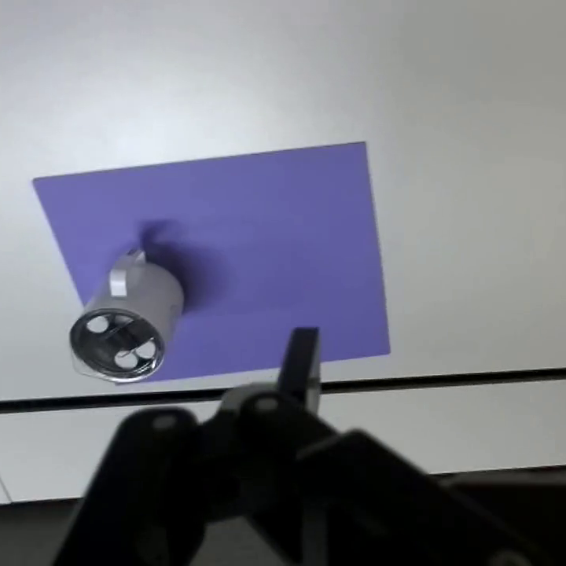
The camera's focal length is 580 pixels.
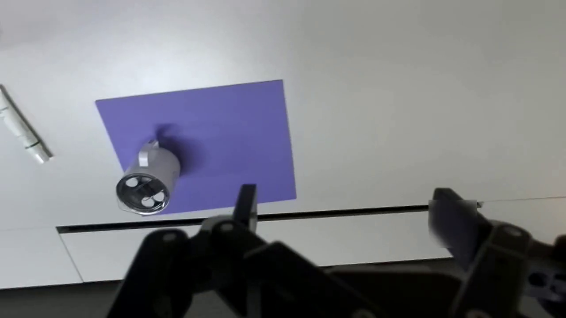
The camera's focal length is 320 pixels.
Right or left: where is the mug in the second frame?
Left.
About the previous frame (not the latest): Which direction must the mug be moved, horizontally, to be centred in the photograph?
Right.
